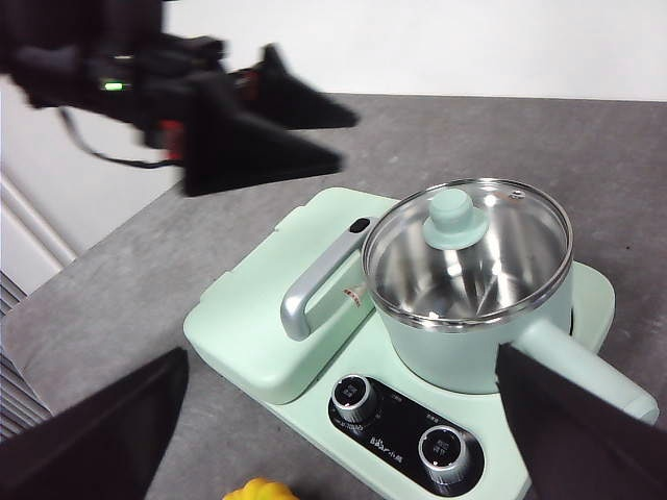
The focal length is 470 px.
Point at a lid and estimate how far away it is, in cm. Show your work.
Position in the image: (469, 252)
Endpoints: (364, 270), (571, 235)
Span in the image = √((571 - 364)² + (270 - 235)²) = 210 px
Real span ≈ 15.3 cm
Distance from the camera = focal length · real span / span in the image = 470 · 15.3 / 210 = 34.2 cm
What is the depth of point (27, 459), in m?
0.073
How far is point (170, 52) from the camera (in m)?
0.270
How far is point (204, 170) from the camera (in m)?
0.275
